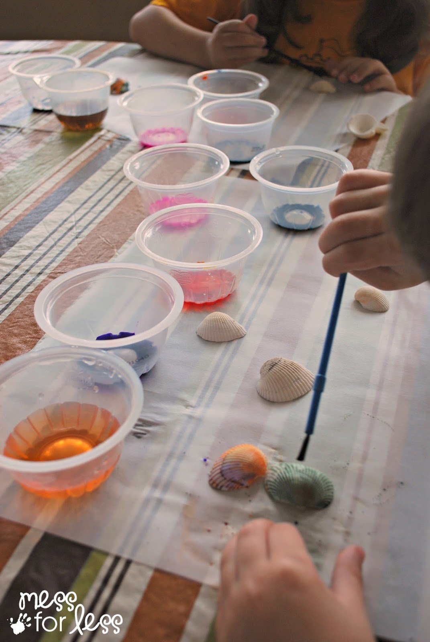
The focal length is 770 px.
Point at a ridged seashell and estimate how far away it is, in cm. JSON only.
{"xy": [299, 485], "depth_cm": 41.5}
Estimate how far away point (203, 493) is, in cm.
42.6
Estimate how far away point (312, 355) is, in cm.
50.5
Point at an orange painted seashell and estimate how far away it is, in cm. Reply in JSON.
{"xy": [238, 468], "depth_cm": 42.7}
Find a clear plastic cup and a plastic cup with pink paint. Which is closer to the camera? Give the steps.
Clear plastic cup: pixel (112, 311), depth ≈ 53.5 cm
Plastic cup with pink paint: pixel (201, 248), depth ≈ 59.8 cm
Depths: 53.5 < 59.8
Answer: clear plastic cup
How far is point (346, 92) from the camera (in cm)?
84.2
